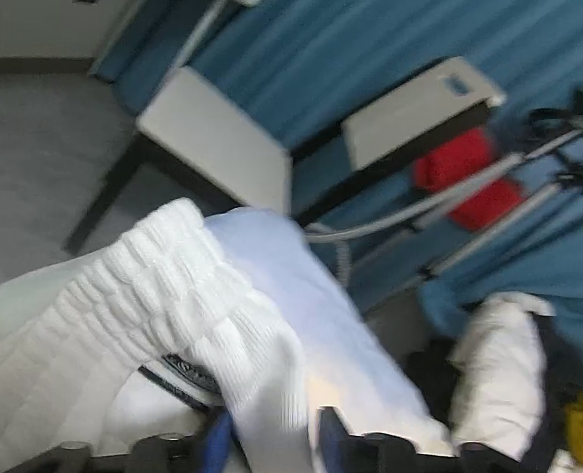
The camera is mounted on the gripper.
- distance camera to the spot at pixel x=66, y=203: 1.12 m
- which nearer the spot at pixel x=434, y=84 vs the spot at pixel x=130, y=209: the spot at pixel x=434, y=84
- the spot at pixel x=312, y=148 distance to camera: 1.29 m
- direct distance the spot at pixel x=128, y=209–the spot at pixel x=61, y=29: 0.72 m
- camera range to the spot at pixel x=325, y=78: 1.37 m
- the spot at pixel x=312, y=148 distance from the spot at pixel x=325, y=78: 0.27 m
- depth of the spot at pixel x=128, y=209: 1.27 m
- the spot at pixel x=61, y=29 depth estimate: 1.27 m
